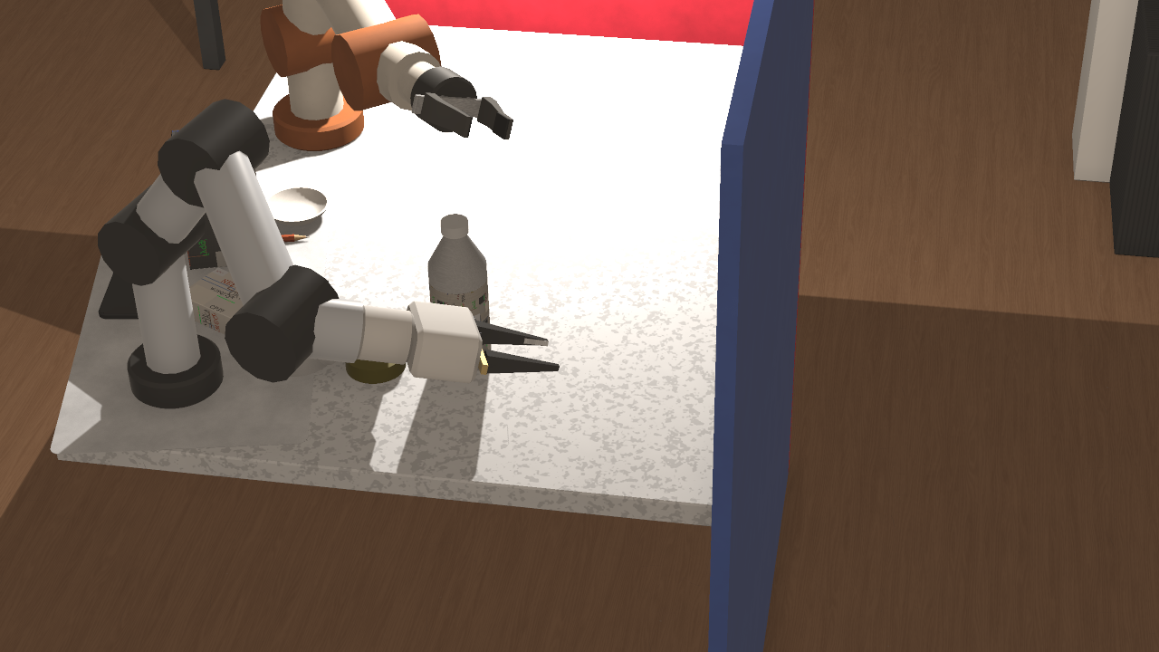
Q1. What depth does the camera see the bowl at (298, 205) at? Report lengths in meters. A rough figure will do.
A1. 2.5

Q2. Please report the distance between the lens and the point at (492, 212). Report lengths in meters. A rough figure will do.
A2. 2.5

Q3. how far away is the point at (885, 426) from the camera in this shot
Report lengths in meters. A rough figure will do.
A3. 3.4

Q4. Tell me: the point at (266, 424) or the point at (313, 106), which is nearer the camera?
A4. point at (266, 424)

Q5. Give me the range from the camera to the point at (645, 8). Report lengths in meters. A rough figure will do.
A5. 2.9

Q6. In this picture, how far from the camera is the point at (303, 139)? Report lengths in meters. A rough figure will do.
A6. 2.6

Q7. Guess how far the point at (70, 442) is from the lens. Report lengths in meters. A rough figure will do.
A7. 2.2

